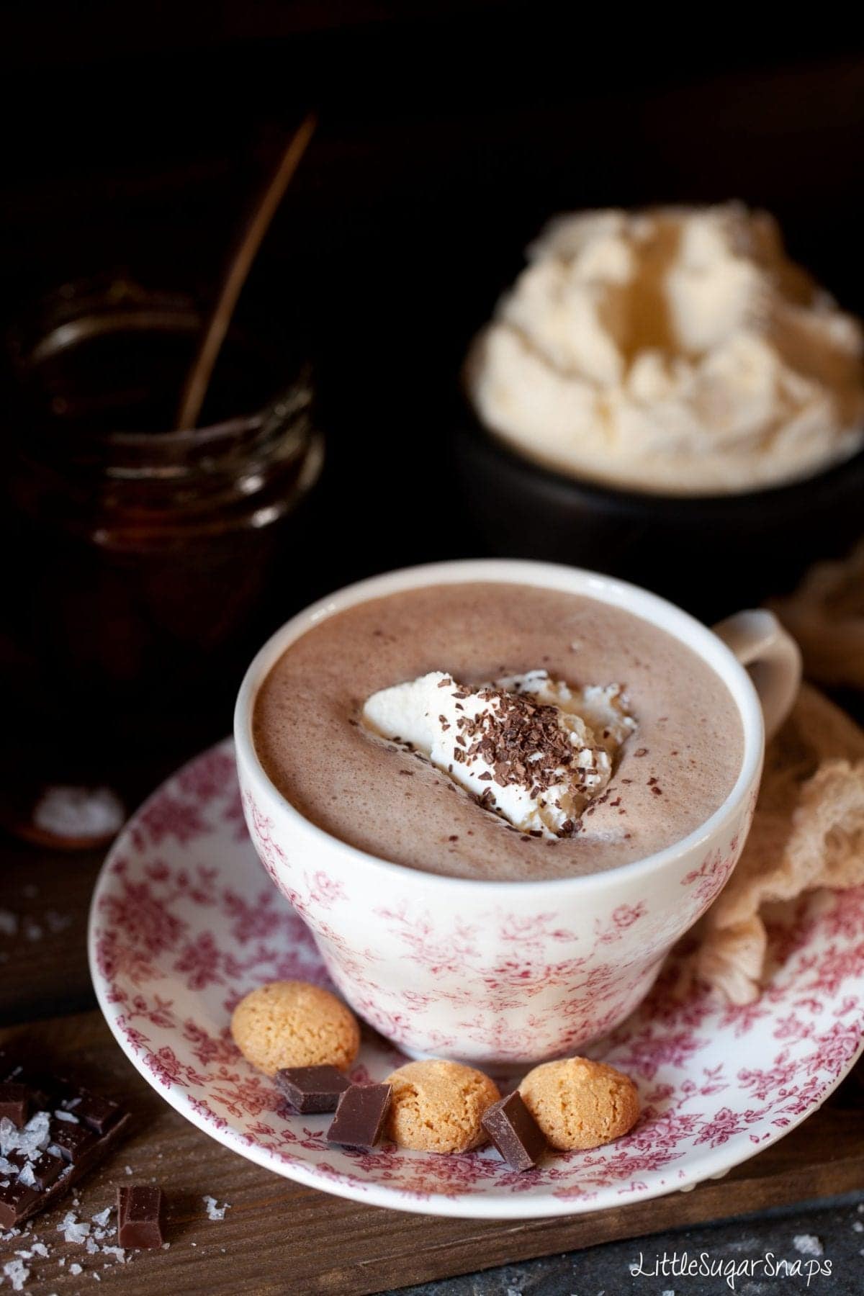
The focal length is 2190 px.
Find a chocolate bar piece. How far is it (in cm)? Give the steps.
Position in the image: (515, 1132)
Endpoints: (499, 1099), (533, 1166)
Size in the image = √((533 − 499)² + (1166 − 1099)²) = 75 px
Physical size ≈ 1.3 cm
Distance = focal length × physical size ÷ size in the image = 2190 × 1.3 ÷ 75 = 38.0 cm
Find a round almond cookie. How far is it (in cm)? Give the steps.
Position in the image: (294, 1028)
Endpoints: (231, 1019), (359, 1036)
Size in the image = √((359 − 231)² + (1036 − 1019)²) = 129 px
Physical size ≈ 2.4 cm
Distance = focal length × physical size ÷ size in the image = 2190 × 2.4 ÷ 129 = 40.7 cm
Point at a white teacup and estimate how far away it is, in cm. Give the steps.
Position in the image: (515, 929)
Endpoints: (335, 984), (798, 673)
Size in the image = √((798 − 335)² + (984 − 673)²) = 558 px
Physical size ≈ 9.8 cm
Distance = focal length × physical size ÷ size in the image = 2190 × 9.8 ÷ 558 = 38.5 cm
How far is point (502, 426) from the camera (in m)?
0.51
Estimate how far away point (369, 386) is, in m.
0.59
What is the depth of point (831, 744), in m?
0.47
